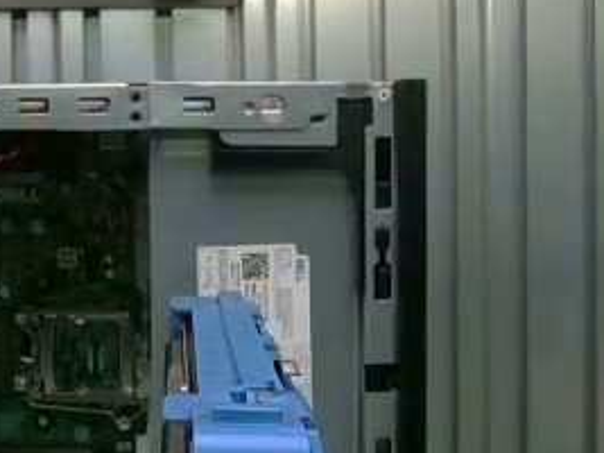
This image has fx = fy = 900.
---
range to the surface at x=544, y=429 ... 53cm.
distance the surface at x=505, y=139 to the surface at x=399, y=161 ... 20cm.
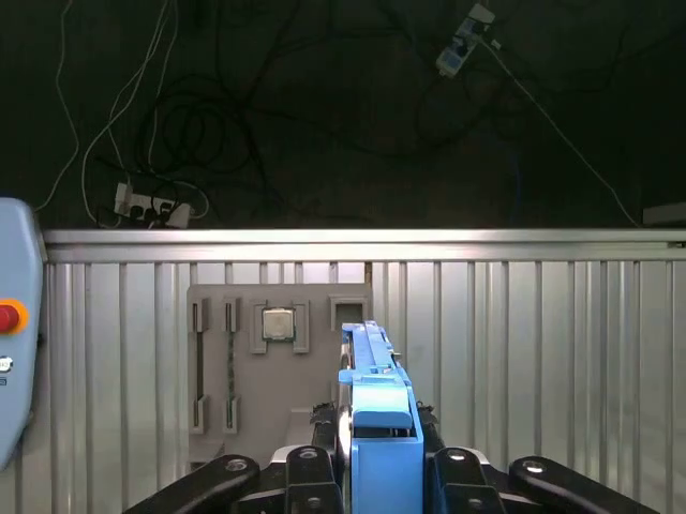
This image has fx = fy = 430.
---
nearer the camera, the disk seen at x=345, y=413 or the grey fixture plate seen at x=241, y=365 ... The disk.
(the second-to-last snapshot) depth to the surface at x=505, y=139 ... 52cm.
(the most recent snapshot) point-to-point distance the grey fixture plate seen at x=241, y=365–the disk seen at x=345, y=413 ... 36cm.
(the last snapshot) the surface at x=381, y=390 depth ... 13cm.
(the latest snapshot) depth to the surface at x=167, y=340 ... 48cm.
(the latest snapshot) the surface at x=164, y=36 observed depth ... 129cm.
